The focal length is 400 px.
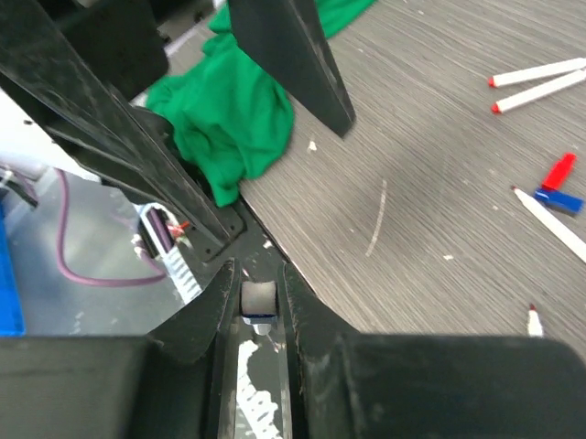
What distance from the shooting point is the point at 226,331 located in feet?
0.273

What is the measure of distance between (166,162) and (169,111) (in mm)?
386

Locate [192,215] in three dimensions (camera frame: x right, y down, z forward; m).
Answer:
(-0.036, -0.001, 0.139)

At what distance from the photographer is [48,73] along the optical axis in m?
0.104

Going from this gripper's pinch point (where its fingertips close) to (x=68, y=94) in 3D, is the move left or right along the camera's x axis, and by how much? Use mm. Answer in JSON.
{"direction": "left", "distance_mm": 51}

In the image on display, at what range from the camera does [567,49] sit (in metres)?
0.368

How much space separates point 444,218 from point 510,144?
0.086 metres

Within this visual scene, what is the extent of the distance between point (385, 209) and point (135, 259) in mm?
329

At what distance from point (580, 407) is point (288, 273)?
0.100m

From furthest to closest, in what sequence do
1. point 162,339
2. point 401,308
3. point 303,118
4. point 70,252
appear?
point 70,252, point 303,118, point 401,308, point 162,339

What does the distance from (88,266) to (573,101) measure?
0.594 m

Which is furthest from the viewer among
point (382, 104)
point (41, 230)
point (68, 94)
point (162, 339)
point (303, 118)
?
point (41, 230)

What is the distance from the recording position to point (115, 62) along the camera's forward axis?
14.9 centimetres

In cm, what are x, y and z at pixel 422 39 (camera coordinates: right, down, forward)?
(13.7, -19.2, 43.3)

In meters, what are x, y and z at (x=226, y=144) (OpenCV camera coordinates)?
(-0.079, -0.089, 0.463)

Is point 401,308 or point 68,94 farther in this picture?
point 401,308

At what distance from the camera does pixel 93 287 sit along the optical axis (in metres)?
0.531

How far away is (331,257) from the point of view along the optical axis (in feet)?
1.315

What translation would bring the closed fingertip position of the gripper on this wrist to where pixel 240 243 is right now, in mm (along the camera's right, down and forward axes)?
(-48, 8, 303)

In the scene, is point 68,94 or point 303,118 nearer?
point 68,94

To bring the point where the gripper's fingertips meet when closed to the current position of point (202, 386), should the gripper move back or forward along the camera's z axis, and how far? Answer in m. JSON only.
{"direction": "back", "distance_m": 0.095}

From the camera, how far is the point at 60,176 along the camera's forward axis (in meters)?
0.635

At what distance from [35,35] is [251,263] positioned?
353 millimetres

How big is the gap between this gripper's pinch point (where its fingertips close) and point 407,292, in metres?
0.246

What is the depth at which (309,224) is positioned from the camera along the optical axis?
16.66 inches

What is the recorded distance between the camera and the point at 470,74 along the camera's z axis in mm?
398

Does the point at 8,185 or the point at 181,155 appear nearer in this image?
the point at 181,155
